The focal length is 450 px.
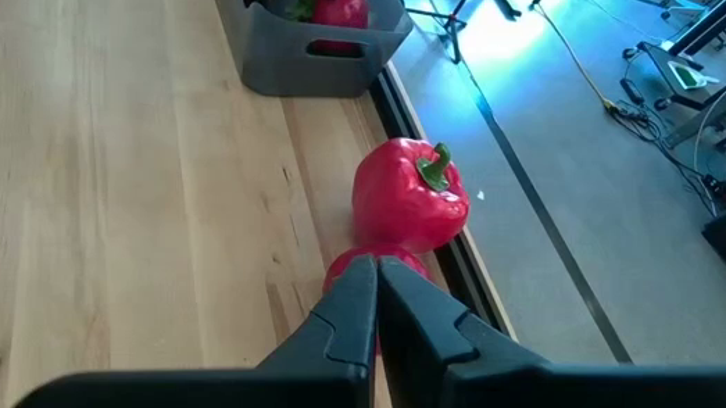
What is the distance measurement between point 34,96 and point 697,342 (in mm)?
2235

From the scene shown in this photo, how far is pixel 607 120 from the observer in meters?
2.590

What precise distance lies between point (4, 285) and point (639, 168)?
274.3cm

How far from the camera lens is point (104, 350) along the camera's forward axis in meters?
0.230

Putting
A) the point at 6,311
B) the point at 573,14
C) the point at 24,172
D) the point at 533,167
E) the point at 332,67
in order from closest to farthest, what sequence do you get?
the point at 6,311
the point at 24,172
the point at 332,67
the point at 533,167
the point at 573,14

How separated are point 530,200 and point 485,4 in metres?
1.608

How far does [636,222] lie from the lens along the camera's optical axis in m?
2.116

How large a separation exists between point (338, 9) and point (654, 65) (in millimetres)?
3661

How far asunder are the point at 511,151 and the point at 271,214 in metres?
1.886

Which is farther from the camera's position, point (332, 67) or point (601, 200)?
point (601, 200)

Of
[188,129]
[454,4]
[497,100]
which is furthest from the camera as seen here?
[454,4]

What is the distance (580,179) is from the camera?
214.1 cm

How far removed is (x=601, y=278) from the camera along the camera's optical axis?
179.6 cm

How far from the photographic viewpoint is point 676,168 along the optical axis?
258.7cm

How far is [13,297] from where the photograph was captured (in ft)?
0.738

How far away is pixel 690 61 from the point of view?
129.85 inches

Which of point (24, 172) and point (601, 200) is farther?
point (601, 200)

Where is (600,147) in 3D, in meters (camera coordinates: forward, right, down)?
(2.382, 1.229, -0.293)

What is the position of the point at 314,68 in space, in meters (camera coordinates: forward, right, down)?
(0.369, -0.041, -0.112)

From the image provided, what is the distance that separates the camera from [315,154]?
369 millimetres

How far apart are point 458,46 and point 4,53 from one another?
93.83 inches

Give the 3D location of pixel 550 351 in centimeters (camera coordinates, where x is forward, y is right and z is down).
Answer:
(147.8, 60.2, 47.6)

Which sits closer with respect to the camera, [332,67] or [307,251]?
[307,251]
